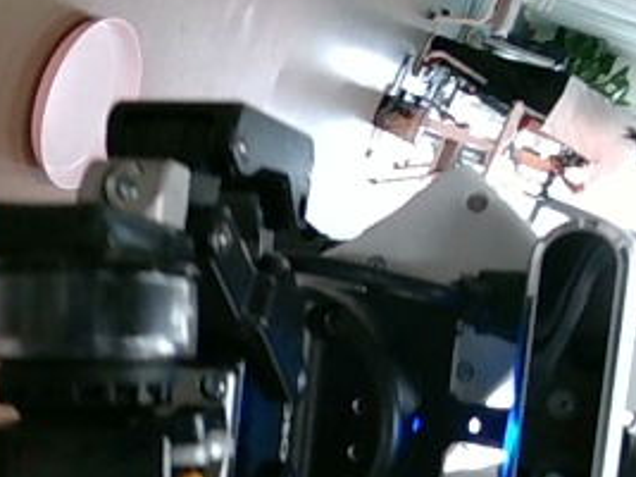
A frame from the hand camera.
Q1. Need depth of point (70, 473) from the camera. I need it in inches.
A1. 5.5

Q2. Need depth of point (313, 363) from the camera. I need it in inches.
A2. 9.7

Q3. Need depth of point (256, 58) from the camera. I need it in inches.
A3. 57.5

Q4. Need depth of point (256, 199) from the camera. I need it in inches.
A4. 8.0

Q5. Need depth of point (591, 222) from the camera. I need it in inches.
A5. 9.5

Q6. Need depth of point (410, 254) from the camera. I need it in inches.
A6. 11.5

